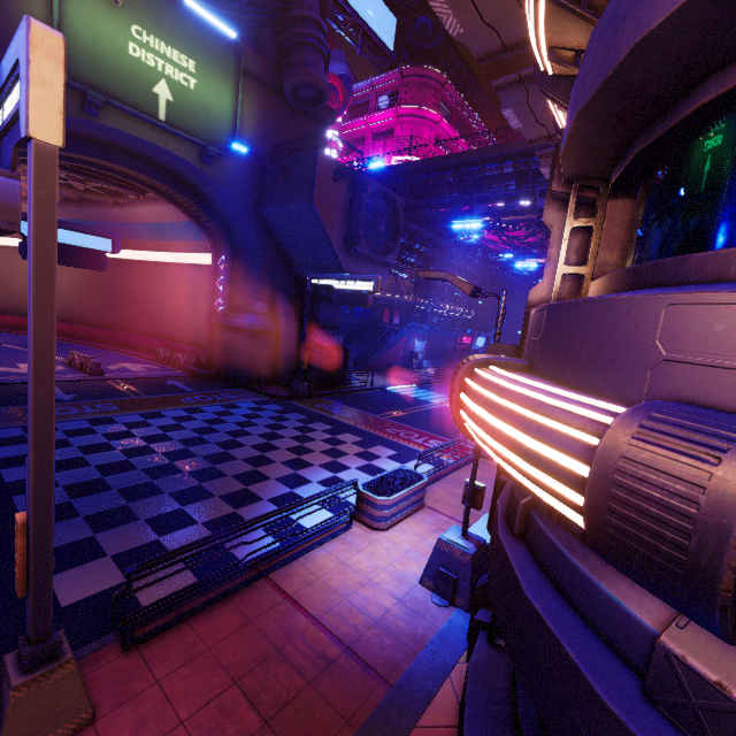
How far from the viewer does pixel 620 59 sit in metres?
2.61

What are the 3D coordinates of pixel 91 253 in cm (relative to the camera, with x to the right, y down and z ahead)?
(-1109, -459, 1476)

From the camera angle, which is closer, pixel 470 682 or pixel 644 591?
pixel 644 591

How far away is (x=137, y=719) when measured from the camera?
438 centimetres

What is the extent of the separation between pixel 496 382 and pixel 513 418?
52 cm

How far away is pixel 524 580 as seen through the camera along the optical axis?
3.13 m

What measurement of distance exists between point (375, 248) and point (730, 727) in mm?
23008

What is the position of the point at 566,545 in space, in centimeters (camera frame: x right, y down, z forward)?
(165, 148, 306)

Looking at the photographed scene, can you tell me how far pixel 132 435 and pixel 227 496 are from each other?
5888 millimetres

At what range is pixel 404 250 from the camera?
99.1ft

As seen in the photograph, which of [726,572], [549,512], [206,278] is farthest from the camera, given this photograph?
[206,278]

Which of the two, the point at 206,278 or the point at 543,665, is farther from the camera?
the point at 206,278

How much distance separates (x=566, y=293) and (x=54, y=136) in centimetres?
597

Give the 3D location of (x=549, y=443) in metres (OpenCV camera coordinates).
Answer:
(1.05, 0.44, 2.13)

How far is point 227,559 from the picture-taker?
7.56 m

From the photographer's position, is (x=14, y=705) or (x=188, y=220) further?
(x=188, y=220)

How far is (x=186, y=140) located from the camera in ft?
61.1

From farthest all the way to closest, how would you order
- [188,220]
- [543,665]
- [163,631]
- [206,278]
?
[206,278] > [188,220] > [163,631] > [543,665]

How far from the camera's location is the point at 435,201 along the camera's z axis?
3322 cm

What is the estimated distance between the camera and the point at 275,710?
4664 millimetres

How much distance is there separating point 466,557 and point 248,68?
25.5 m

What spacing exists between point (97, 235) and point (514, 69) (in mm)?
80346

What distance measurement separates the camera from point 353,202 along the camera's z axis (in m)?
21.0
